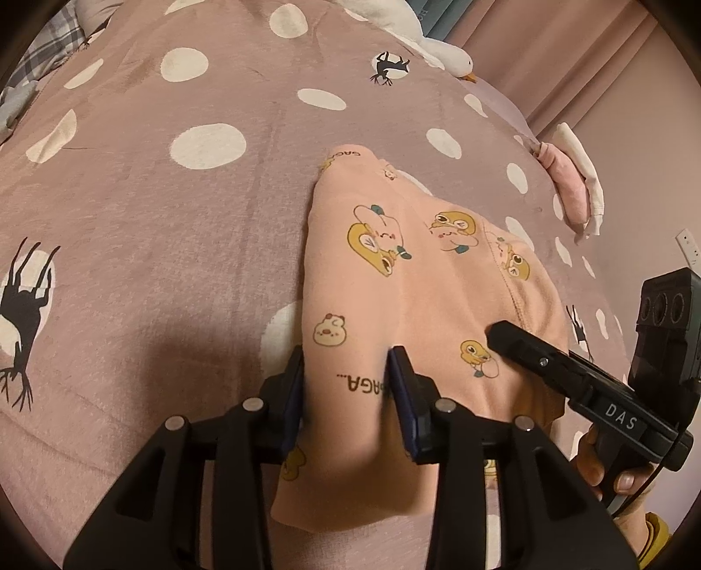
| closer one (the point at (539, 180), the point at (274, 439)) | point at (274, 439) |
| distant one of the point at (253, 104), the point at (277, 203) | point at (253, 104) |
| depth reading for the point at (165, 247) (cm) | 12.9 |
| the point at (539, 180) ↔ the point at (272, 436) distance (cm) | 67.5 |
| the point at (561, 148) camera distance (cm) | 45.9 |
